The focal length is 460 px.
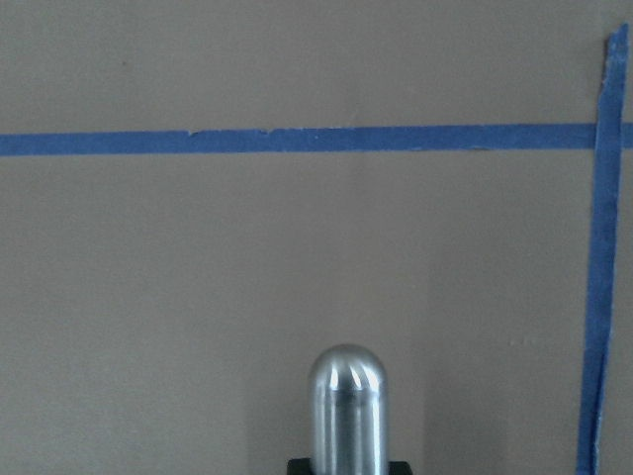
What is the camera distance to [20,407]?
0.222 m

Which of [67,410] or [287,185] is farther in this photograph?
[67,410]

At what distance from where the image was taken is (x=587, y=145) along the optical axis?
0.177m

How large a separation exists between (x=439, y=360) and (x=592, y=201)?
3.43 inches

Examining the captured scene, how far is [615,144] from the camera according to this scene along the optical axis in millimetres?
175

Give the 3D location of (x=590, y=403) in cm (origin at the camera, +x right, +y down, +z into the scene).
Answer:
(11.1, 6.6, 18.6)

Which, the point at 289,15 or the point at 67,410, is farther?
the point at 67,410

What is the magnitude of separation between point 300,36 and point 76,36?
0.099m

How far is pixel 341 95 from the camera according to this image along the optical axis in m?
0.188

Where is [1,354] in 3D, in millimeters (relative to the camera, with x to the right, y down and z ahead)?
(-152, 55, 220)

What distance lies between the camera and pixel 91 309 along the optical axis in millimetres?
211

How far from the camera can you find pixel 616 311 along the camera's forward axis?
0.181 m

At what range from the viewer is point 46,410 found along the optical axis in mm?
220

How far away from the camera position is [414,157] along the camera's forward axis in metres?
0.186

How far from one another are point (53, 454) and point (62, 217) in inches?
4.55

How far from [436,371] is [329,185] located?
9.0 centimetres

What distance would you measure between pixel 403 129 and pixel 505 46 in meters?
0.049

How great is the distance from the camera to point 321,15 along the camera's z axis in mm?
186

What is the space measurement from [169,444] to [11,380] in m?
0.084

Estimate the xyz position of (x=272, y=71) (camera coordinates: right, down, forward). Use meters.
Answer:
(-0.018, -0.070, 0.190)
